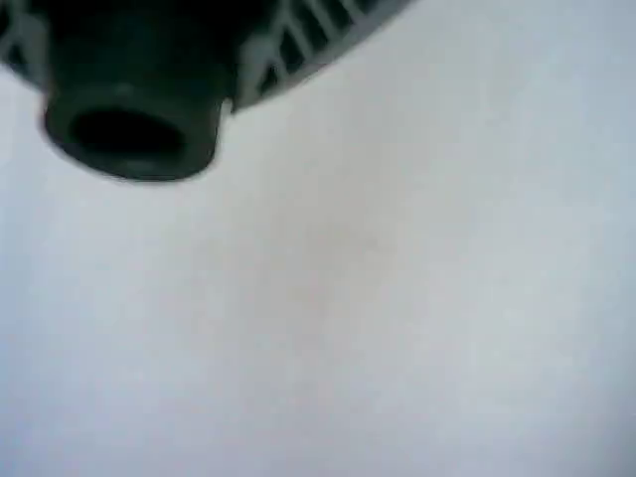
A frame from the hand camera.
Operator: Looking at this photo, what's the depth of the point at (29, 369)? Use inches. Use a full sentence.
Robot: Relative to the camera, the point at (29, 369) sits at a depth of 12.3 in.
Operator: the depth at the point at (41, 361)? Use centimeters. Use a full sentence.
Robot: The point at (41, 361) is at a depth of 31.3 cm.
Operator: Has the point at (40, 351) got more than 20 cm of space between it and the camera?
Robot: yes
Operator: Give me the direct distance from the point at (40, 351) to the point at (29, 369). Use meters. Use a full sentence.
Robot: Measured in 3D, the distance from the point at (40, 351) to the point at (29, 369) is 0.013 m.
